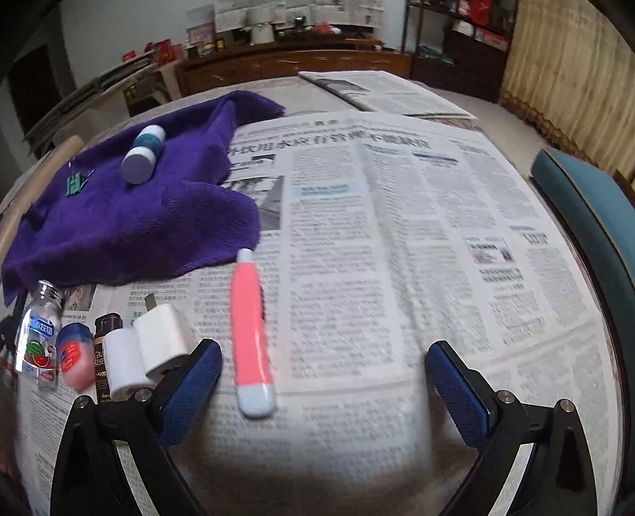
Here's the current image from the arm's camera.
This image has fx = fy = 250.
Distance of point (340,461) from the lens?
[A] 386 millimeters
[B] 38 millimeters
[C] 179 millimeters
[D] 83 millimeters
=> [D]
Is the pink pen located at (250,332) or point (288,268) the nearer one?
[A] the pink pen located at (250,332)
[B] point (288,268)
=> [A]
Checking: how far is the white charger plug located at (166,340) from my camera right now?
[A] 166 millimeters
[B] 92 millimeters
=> [B]
